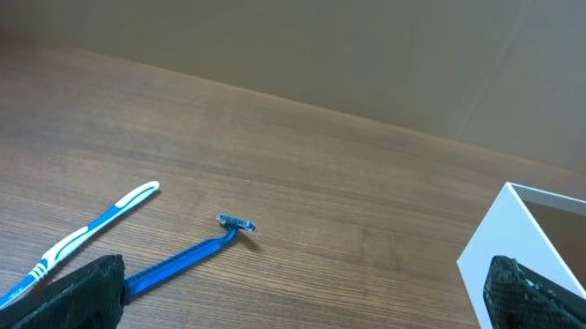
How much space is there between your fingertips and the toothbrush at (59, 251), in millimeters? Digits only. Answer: 255
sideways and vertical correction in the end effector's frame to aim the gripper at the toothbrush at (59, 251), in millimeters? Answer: left: 180, then down: 117
